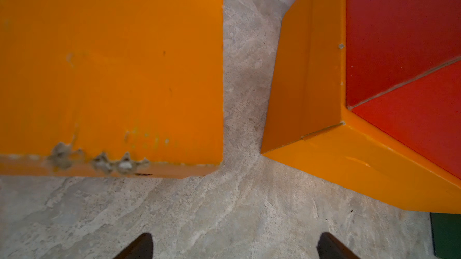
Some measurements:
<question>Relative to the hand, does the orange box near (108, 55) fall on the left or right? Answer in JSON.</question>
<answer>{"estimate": "left"}</answer>
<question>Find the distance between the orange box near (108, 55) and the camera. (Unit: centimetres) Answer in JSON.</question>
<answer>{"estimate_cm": 7.3}</answer>
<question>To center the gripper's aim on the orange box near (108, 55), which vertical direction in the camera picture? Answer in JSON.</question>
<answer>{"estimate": "up"}</answer>
